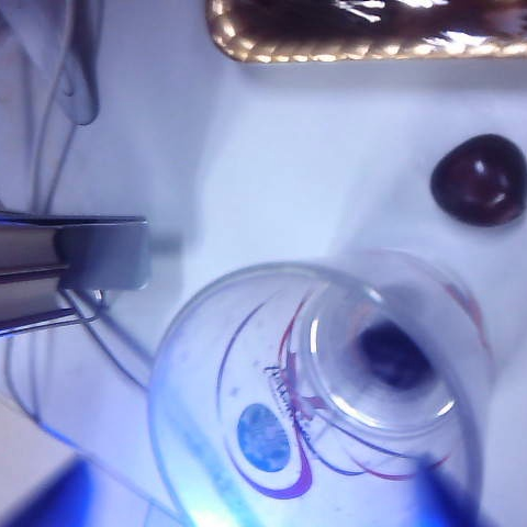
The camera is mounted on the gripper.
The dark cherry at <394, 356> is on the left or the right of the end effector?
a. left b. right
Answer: b. right
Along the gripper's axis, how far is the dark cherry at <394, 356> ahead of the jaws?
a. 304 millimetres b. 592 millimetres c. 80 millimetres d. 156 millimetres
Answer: c. 80 millimetres
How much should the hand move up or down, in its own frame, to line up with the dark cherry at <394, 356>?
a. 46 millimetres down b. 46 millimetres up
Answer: a. 46 millimetres down
